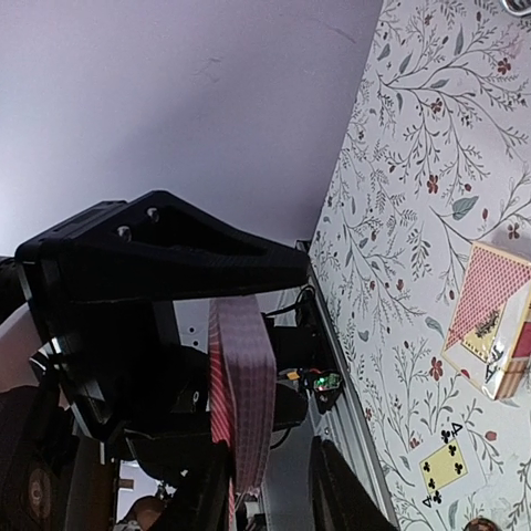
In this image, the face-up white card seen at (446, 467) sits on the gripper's right.
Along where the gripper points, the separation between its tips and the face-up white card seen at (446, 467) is 93 millimetres.
